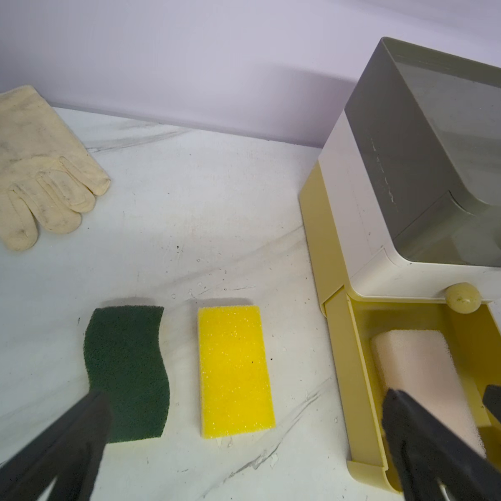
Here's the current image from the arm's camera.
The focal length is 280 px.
Question: State which way the cream glove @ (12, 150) must move sideways for it to be horizontally centred in the photo.
Answer: right

Question: I need the image direction: is the cream glove up or down from the yellow sponge @ (235, 381) in this shot?
Answer: up

Question: Up or down in the image: which way must the green-topped sponge @ (124, 362) move to reach the cream glove?
Answer: up

Question: Is the green-topped sponge @ (124, 362) to the right of the cream glove or to the left of it, in the image?
Answer: right

Question: Compared with the cream glove, is the yellow sponge @ (235, 381) further right or left in the photo?
Answer: right

